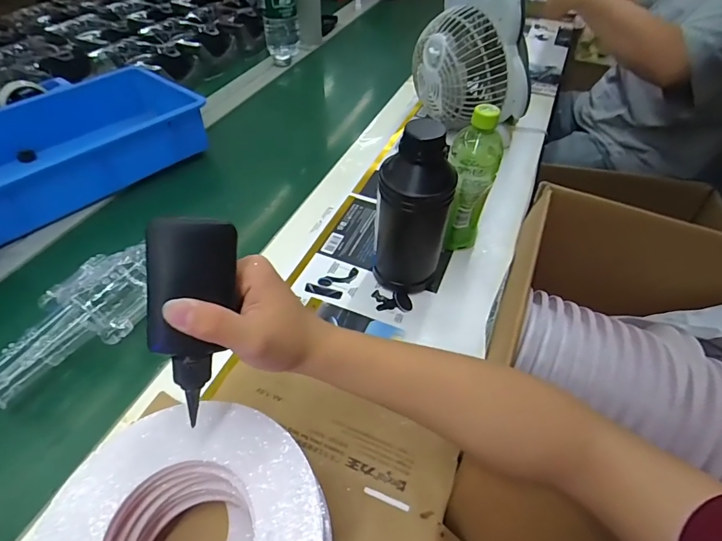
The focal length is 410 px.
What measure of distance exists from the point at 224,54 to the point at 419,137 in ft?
2.77

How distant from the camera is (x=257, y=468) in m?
0.31

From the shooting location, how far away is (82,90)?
788 millimetres

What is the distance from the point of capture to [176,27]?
1.02 meters

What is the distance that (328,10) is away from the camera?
1469 millimetres

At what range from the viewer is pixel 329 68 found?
2372 mm

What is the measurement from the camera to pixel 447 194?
45.5 centimetres

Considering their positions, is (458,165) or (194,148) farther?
(194,148)

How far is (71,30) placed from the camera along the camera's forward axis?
98.3 cm

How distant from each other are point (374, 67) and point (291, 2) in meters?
1.37

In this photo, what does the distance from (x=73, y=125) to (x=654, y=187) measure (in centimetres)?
126.5

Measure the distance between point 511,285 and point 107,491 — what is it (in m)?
0.47

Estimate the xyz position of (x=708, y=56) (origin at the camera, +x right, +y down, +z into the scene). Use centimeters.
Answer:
(57.8, -35.6, 69.1)

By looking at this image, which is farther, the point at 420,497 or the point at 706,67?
the point at 706,67

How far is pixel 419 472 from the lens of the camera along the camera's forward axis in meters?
0.40

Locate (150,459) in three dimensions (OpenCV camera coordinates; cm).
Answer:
(-16.6, 14.9, 31.7)

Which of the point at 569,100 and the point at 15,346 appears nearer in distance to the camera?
the point at 15,346

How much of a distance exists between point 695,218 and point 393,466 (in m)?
0.97

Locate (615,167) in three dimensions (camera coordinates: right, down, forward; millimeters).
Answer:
(654, -264, 1064)

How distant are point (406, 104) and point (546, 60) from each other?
1.525ft

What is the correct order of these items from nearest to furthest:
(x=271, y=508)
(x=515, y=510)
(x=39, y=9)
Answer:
(x=271, y=508), (x=515, y=510), (x=39, y=9)

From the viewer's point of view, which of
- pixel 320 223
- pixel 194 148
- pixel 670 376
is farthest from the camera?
pixel 194 148

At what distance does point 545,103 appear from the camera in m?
0.93
